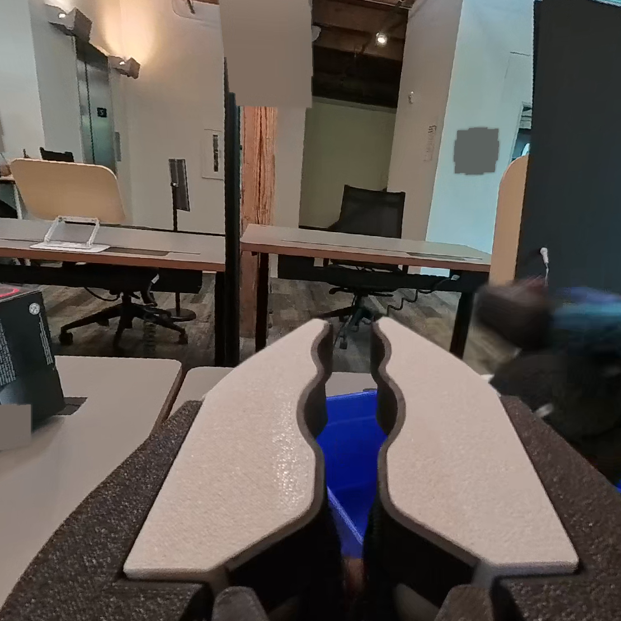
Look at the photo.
- depth to the spot at 468,459: 76 millimetres
- the spot at 619,319 range from camera: 198 millimetres
- the spot at 65,378 distance from viewpoint: 641 millimetres
- 3D dist the spot at 532,319 to the spot at 468,459: 132 millimetres
